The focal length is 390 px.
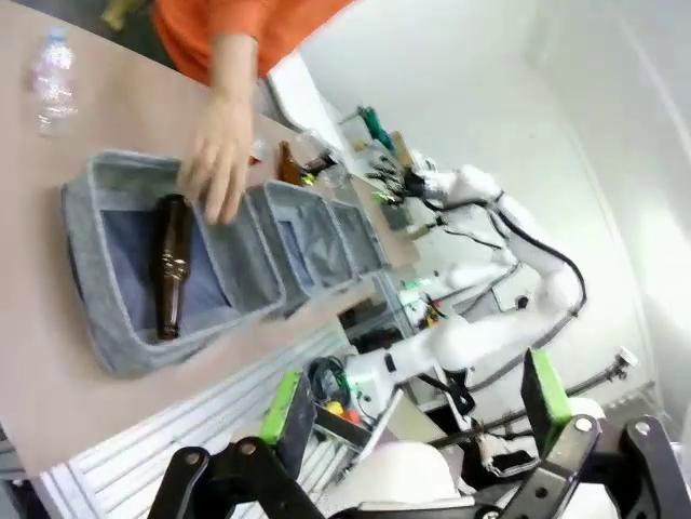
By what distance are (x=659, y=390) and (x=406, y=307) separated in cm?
311.6

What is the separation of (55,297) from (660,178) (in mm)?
3155

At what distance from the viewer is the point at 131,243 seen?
437 mm

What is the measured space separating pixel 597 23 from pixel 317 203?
273.4 centimetres

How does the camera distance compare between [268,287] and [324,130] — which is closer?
[268,287]

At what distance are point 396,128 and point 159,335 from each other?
11.794 feet

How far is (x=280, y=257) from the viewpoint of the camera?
63.9 cm

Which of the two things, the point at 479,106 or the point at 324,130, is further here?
the point at 479,106

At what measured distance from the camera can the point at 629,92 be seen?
204.5 centimetres

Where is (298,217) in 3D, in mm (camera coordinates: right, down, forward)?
(-112, -113, 909)

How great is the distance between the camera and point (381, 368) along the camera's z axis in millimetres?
1097

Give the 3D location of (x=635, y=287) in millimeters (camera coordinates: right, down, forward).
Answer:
(2768, 202, 3018)

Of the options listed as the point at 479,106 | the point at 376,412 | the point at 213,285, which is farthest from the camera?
the point at 479,106

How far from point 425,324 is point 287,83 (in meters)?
1.60

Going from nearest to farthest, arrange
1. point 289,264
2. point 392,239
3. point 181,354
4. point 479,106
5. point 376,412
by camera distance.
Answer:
point 181,354
point 289,264
point 376,412
point 392,239
point 479,106

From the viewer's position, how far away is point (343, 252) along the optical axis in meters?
0.90

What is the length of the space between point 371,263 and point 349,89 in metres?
2.16

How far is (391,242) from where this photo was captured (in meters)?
2.37

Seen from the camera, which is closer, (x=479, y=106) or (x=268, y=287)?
(x=268, y=287)

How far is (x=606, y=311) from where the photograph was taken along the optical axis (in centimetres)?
315.2

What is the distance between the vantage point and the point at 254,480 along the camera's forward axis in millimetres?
81

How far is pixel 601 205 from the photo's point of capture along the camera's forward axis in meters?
3.05

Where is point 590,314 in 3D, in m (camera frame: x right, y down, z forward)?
(2.326, 0.459, 3.211)
